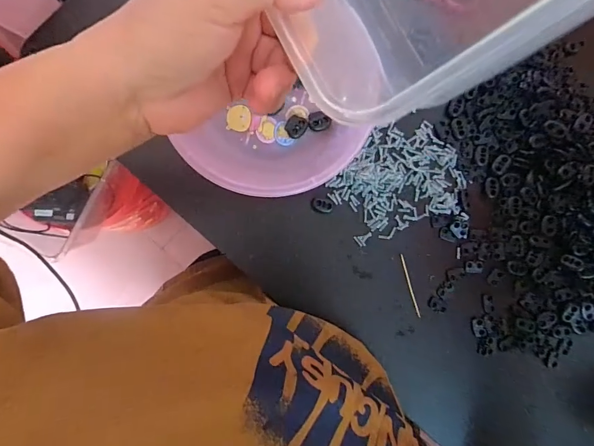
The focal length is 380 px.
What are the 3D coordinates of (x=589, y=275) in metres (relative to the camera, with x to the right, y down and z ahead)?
(0.290, 0.052, 0.377)

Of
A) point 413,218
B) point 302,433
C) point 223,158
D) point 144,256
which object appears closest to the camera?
point 302,433

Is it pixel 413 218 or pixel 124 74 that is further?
pixel 413 218

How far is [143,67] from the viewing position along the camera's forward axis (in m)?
0.167

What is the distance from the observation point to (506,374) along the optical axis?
0.369 meters

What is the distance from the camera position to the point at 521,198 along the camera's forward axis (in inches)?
14.99

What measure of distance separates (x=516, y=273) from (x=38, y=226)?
0.769 m

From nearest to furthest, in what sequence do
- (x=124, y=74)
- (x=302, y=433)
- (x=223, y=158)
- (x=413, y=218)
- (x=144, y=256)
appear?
(x=124, y=74)
(x=302, y=433)
(x=223, y=158)
(x=413, y=218)
(x=144, y=256)

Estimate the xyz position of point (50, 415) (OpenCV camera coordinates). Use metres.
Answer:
(-0.104, 0.081, 0.160)

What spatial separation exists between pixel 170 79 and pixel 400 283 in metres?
0.288

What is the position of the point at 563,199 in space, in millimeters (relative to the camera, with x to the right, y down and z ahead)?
(264, -23, 377)

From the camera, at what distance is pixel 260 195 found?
0.334m

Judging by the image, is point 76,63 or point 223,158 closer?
point 76,63

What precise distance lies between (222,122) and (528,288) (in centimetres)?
34.3

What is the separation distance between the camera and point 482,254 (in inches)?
15.03

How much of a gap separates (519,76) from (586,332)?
266mm

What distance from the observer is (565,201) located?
377 millimetres

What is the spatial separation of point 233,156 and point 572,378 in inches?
15.70

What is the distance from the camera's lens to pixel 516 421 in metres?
0.365

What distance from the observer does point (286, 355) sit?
0.861ft

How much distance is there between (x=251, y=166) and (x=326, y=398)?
202 millimetres

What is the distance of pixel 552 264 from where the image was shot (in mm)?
381
